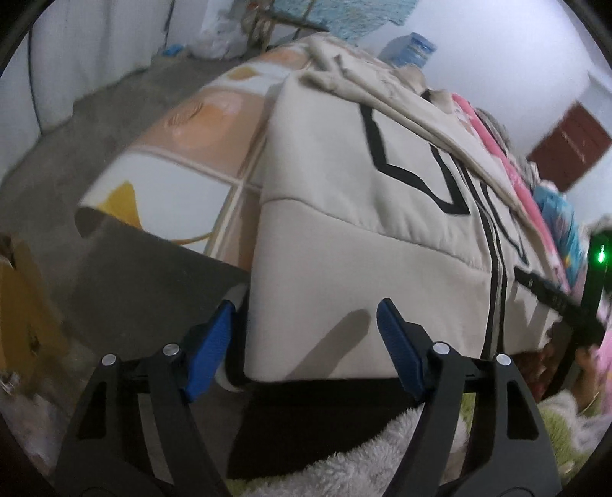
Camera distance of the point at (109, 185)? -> Estimated at 9.2 centimeters.
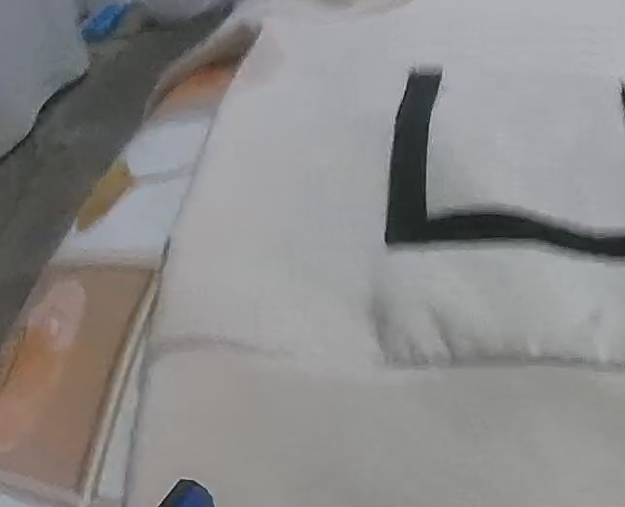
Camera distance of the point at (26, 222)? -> Estimated at 110.5 centimeters.
